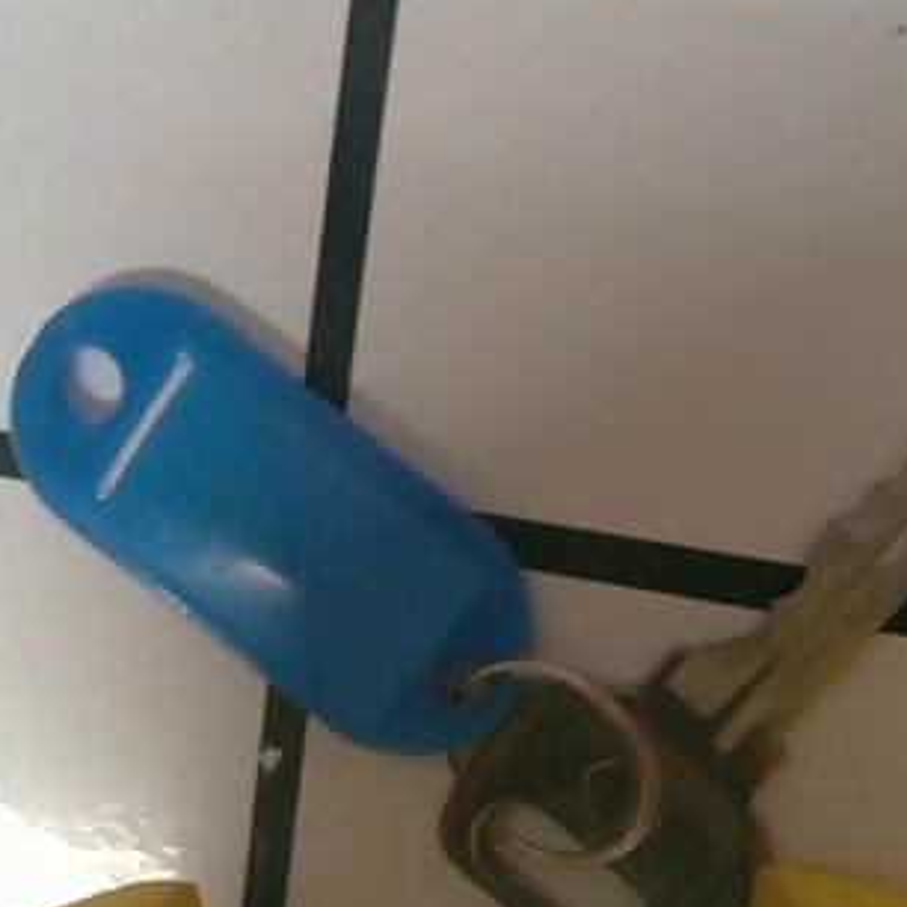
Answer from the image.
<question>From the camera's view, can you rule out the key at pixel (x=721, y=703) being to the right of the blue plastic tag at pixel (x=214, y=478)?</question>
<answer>no</answer>
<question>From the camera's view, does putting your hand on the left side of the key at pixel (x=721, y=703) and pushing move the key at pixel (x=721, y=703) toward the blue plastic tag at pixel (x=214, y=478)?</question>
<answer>no</answer>
